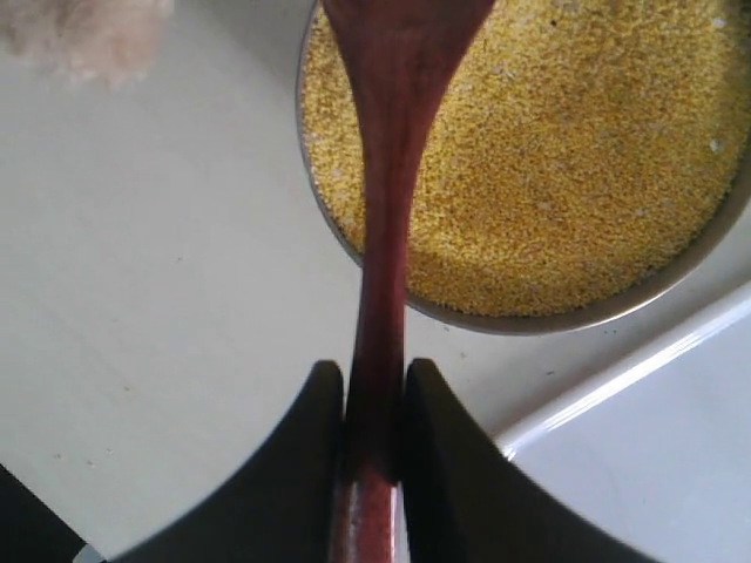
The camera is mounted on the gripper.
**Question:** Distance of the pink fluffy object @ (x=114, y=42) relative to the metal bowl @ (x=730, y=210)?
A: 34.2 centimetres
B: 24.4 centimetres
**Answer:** B

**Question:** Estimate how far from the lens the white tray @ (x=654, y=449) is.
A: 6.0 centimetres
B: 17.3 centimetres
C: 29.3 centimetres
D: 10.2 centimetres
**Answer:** C

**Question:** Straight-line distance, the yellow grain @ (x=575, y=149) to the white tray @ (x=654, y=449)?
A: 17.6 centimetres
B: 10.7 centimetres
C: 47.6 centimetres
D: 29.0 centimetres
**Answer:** A

